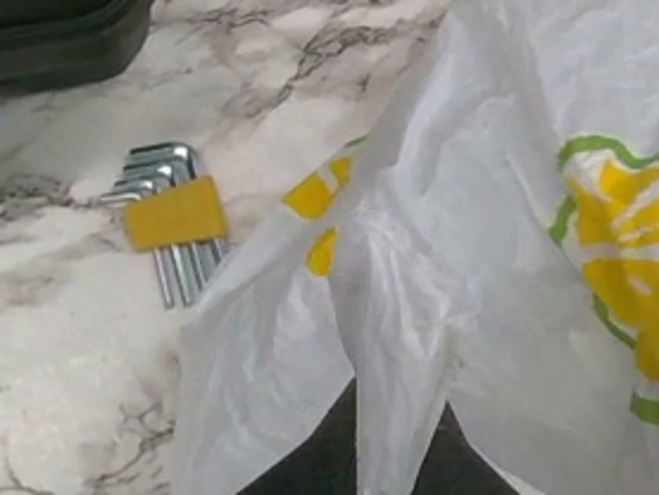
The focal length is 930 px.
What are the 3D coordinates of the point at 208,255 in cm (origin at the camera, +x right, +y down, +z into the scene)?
(-4.3, 0.3, 34.6)

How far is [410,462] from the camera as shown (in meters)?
0.10

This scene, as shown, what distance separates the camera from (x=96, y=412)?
0.33m

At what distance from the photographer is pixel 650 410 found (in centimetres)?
18.7

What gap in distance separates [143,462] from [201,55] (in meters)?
0.15

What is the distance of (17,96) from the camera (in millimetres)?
351

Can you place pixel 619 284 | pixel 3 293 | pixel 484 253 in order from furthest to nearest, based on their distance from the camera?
pixel 3 293 → pixel 484 253 → pixel 619 284

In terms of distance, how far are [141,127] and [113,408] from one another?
0.338 feet

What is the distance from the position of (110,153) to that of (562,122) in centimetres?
19.6

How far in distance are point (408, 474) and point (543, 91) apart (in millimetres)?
134

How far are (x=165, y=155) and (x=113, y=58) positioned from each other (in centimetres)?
3.9

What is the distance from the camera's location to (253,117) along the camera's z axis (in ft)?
1.19

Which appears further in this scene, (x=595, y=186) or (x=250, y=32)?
(x=250, y=32)

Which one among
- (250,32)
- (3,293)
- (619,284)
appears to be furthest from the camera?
(250,32)

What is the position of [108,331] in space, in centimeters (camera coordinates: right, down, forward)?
(-7.7, 3.0, 33.9)

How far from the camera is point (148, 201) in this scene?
346 mm

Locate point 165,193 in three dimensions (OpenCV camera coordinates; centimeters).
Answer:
(-5.8, -1.9, 34.7)

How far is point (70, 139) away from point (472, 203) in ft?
0.60

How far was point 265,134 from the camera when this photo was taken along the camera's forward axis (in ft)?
1.19

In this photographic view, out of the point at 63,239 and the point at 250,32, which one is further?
the point at 250,32

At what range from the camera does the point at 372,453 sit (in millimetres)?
103

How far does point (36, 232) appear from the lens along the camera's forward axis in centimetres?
34.2

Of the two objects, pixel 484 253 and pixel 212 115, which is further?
pixel 212 115
